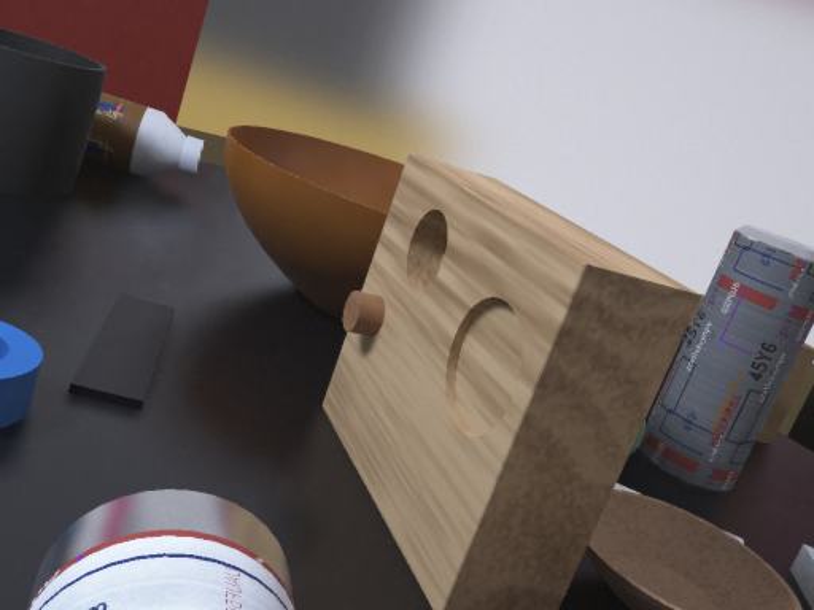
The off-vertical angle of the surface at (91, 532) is 44 degrees.
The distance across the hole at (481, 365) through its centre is 45 mm.
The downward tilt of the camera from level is 15 degrees.
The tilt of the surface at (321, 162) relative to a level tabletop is 72 degrees.
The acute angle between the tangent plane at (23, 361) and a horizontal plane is 0 degrees.
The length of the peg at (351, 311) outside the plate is 11 mm.
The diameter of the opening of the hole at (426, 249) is 31 mm.
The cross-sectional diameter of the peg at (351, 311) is 17 mm.
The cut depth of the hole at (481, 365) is 4 mm.
